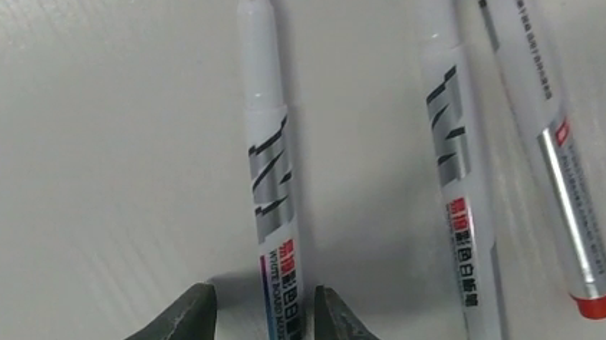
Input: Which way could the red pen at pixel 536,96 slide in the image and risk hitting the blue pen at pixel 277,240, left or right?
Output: left
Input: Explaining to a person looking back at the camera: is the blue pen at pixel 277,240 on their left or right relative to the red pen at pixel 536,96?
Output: right
